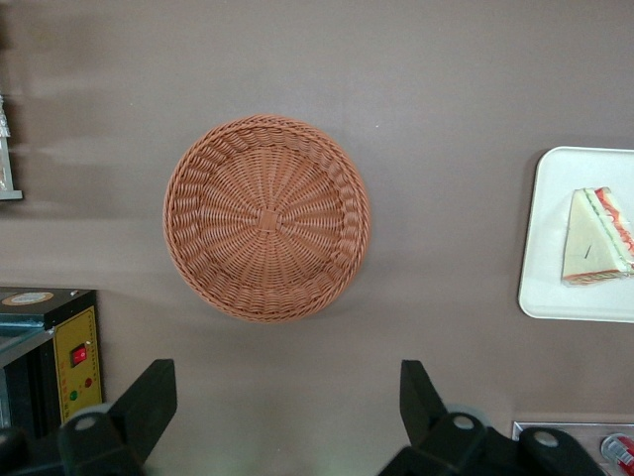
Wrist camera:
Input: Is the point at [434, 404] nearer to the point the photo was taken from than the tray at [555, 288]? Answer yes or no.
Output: Yes.
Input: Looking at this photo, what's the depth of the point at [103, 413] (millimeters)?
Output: 112 mm.
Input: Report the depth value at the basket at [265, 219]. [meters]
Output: 0.585 m.
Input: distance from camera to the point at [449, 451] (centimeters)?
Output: 9.2 cm.
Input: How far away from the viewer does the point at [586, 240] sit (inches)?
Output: 22.5 in.
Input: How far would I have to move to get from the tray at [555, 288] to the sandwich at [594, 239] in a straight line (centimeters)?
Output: 9.4 cm.
